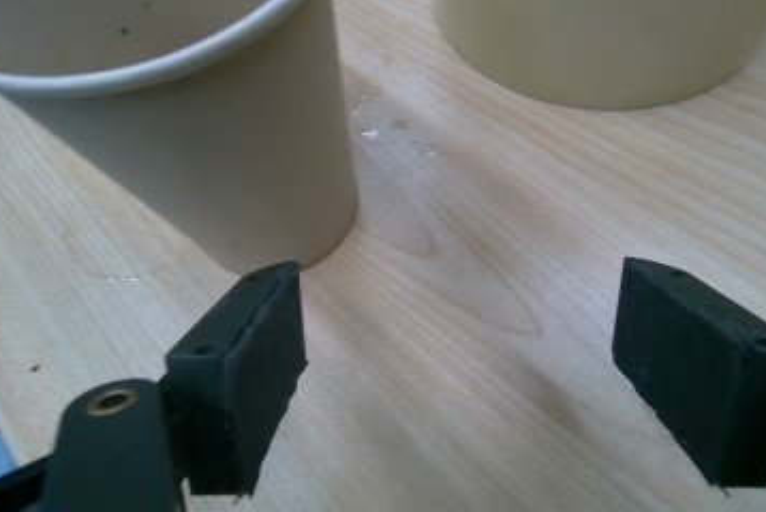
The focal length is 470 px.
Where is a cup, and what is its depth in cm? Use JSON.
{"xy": [613, 54], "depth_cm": 14.6}
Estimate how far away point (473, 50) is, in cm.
17.4
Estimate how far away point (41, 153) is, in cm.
17.3
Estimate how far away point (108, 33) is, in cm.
11.5
